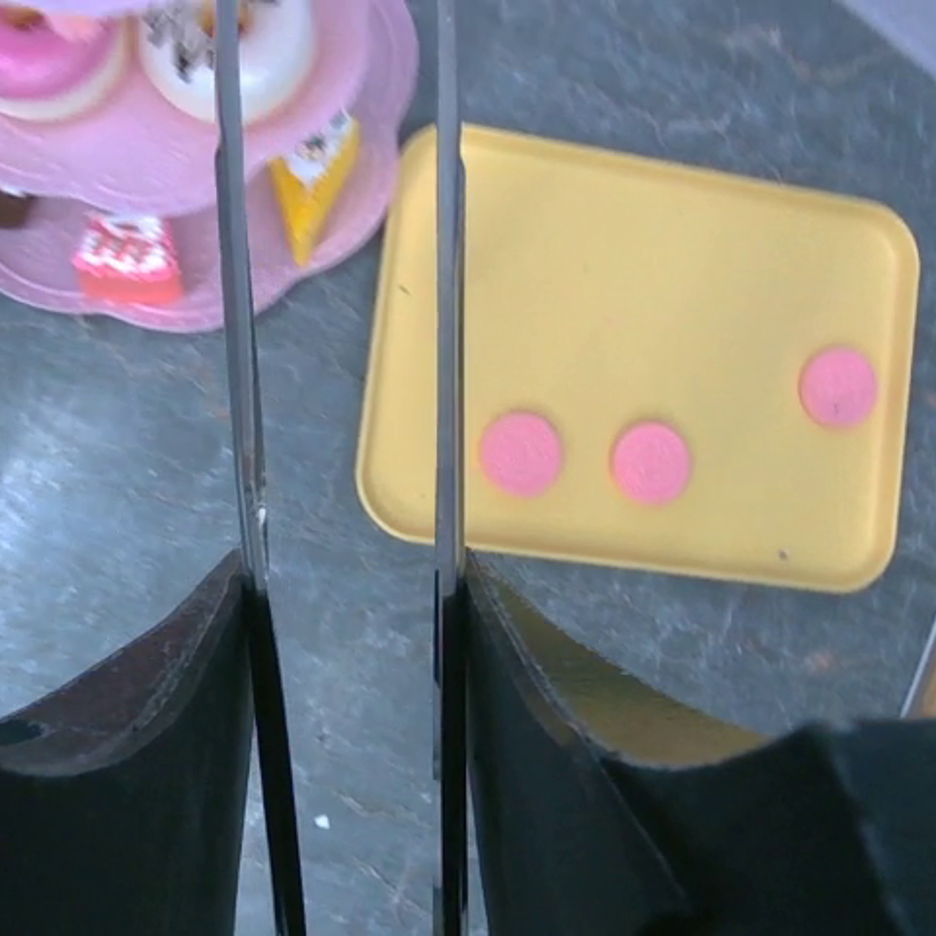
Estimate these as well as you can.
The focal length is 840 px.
As seen from the camera, a string stretched from the pink donut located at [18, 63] to the gripper would run in which direction, left or right? -> right
Suppose two copies of the pink donut slid sideways at the same speed in opposite directions. Which way, left or right, is the one that exits the photo last going? -> right
